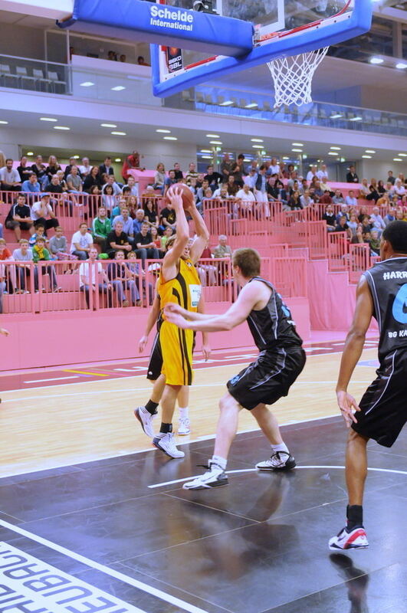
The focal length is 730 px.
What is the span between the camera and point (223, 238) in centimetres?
1792

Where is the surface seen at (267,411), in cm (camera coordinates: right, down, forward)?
(53, 87, 604)

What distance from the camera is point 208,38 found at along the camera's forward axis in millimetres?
9039

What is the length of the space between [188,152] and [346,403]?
85.4 feet

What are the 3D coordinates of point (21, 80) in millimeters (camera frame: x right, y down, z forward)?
(-5411, -6724, 21766)

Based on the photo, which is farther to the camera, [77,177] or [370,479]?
[77,177]

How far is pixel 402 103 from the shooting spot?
37.2 meters

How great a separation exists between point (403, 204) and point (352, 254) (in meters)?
7.76

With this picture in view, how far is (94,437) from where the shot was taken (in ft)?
24.9

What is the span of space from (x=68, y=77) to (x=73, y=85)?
304 mm

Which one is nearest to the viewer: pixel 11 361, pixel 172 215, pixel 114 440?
pixel 114 440

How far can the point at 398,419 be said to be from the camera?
13.6ft

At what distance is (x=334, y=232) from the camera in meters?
21.5

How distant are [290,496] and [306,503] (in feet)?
0.66

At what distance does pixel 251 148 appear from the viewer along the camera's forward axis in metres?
30.6

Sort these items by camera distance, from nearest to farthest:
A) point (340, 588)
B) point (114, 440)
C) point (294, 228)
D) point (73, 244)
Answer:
1. point (340, 588)
2. point (114, 440)
3. point (73, 244)
4. point (294, 228)

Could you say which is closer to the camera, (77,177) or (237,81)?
(77,177)

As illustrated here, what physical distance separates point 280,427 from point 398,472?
2.06 metres

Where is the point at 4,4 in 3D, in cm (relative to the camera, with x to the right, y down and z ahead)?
(-317, -480, 1161)

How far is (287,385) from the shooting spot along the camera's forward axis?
5719 millimetres

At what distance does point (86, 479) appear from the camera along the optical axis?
5.95m

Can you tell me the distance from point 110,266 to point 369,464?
9286 mm

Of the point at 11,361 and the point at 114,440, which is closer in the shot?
the point at 114,440
